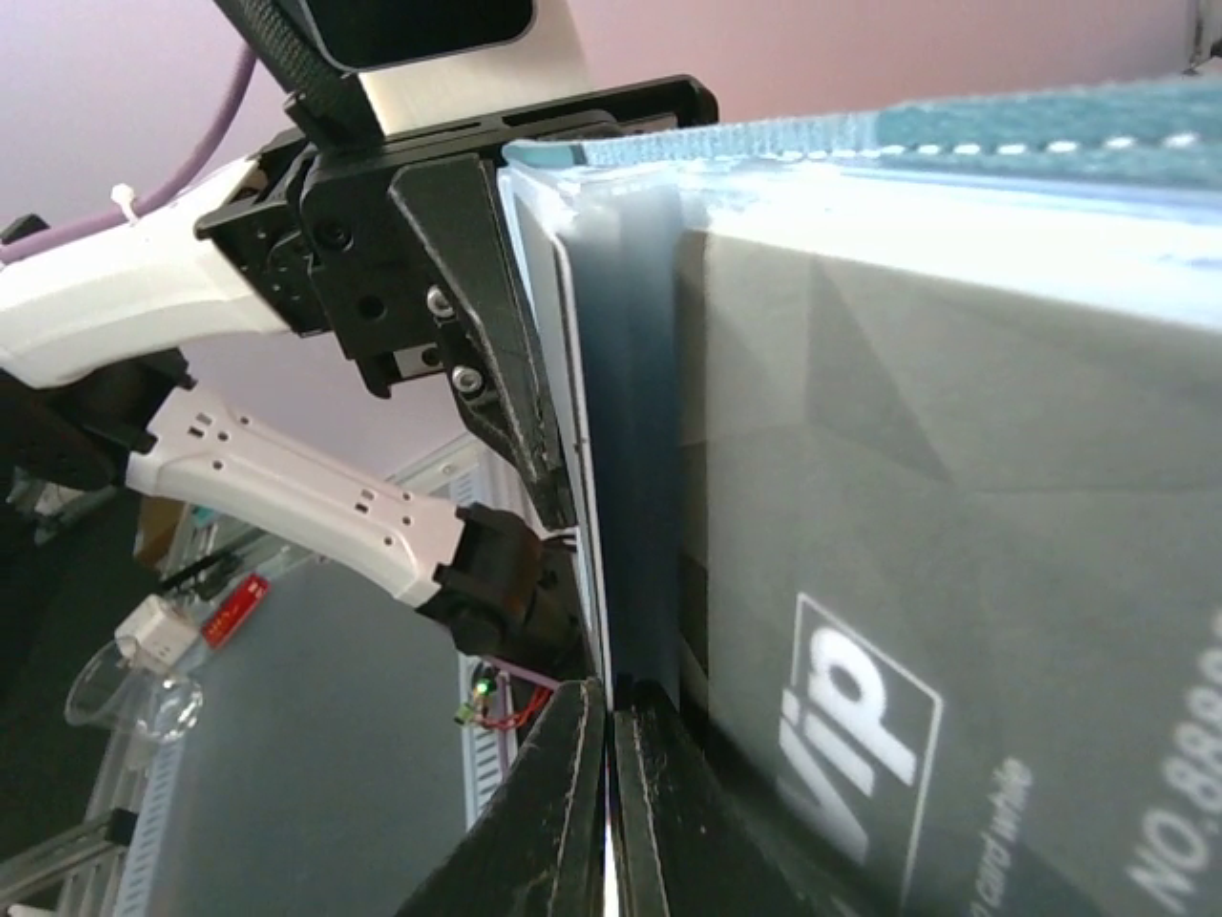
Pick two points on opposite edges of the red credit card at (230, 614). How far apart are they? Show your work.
Actual span ≈ 9.1 cm
Opposite edges: (206, 642), (262, 578)
Span in the image = √((262 - 206)² + (642 - 578)²) = 85 px
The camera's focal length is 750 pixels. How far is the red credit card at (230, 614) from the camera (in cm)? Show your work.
Depth = focal length × actual span / span in the image = 750 × 9.1 / 85 = 80.3 cm
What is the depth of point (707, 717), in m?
0.098
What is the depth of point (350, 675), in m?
0.699
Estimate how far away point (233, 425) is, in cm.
44.5
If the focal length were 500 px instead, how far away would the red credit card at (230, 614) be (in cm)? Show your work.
Depth = focal length × actual span / span in the image = 500 × 9.1 / 85 = 53.5 cm
